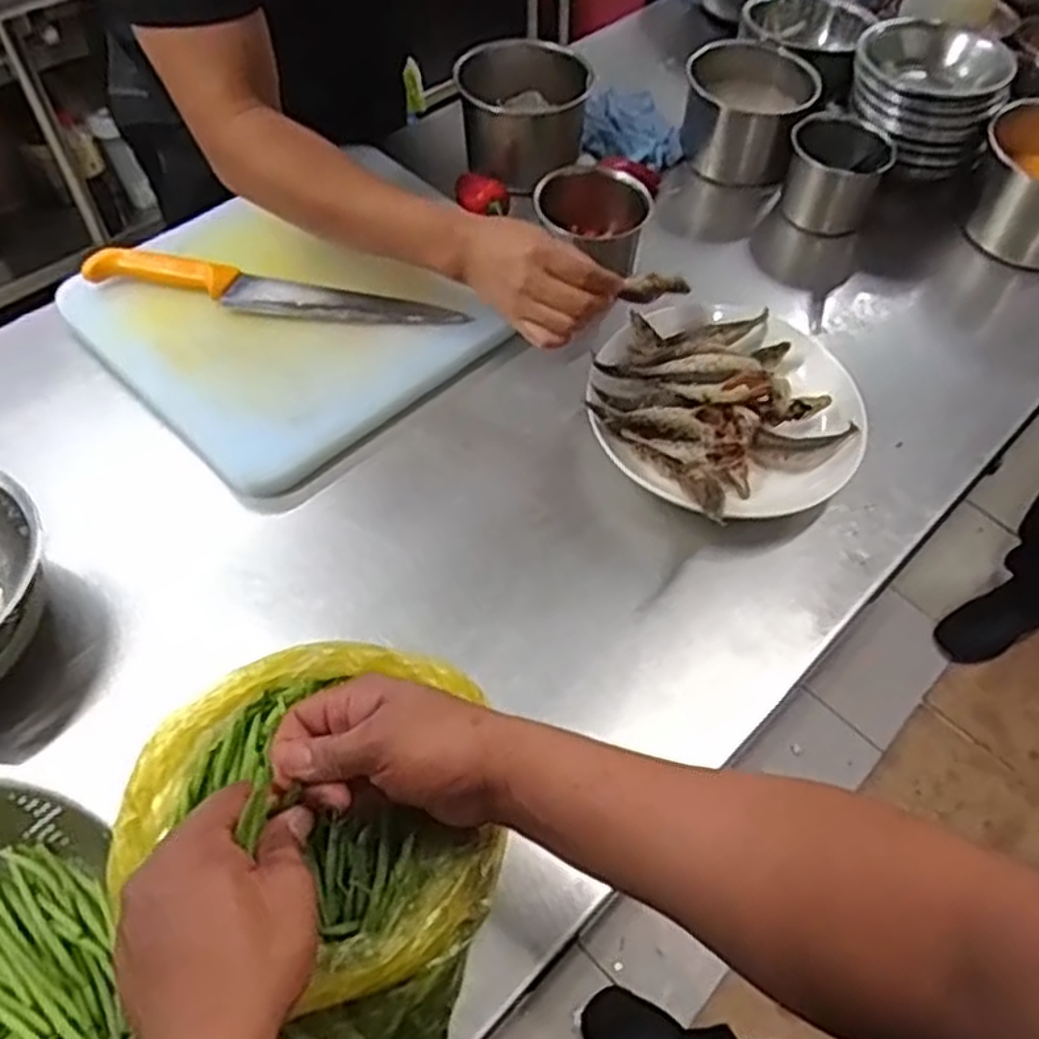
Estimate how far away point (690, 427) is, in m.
0.804
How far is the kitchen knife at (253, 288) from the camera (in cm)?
88.5
